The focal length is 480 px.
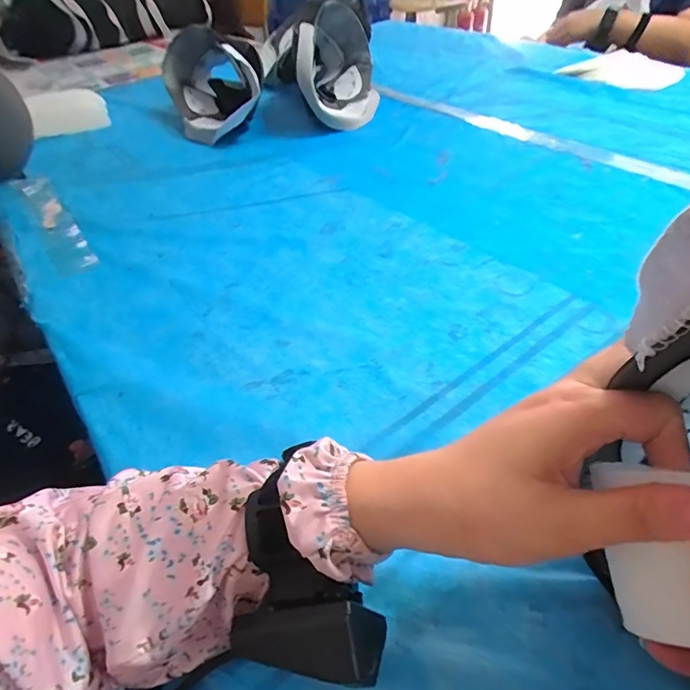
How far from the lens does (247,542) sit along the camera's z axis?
0.225 meters

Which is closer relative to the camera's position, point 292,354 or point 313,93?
point 292,354

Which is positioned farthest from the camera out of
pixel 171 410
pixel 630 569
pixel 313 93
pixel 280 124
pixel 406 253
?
pixel 280 124

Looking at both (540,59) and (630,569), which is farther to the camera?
(540,59)

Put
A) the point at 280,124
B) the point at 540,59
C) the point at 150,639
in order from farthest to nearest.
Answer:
the point at 540,59
the point at 280,124
the point at 150,639

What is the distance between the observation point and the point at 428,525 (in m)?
0.189

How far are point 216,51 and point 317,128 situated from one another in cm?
24.9

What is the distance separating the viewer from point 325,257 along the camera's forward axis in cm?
54.2

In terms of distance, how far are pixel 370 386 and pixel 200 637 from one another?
20.9cm

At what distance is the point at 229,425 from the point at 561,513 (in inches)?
10.54

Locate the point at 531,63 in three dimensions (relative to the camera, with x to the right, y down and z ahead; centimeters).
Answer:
(38.4, -57.9, 98.9)

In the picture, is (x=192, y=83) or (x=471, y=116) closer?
(x=471, y=116)

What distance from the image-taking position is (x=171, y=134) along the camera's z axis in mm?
899

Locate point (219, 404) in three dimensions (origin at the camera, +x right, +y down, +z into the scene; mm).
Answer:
(-103, 49, 391)

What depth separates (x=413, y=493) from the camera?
0.198 m

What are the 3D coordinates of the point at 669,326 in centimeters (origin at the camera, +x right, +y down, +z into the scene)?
(10.5, -0.6, 15.6)

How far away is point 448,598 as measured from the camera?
10.72 inches

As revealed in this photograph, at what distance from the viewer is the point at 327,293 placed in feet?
1.612

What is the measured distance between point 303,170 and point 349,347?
39.4cm

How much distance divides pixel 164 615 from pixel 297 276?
1.177ft

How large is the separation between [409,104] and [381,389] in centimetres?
67.7

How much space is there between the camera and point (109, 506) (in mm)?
257

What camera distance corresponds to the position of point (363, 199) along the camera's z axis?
62.9 centimetres
